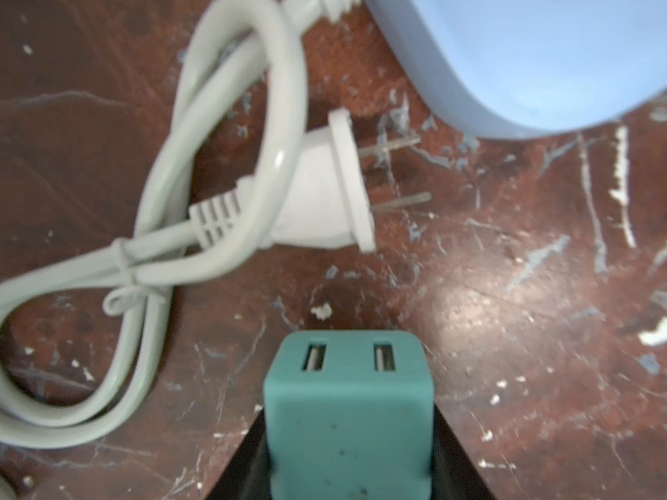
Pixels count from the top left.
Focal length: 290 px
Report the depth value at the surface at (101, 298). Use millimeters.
100
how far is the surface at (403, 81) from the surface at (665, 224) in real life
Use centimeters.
8.4
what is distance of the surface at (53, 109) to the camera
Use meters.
0.085
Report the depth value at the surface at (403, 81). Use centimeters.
7.4
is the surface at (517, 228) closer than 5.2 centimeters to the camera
Nope.
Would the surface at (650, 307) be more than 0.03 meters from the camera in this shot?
Yep.
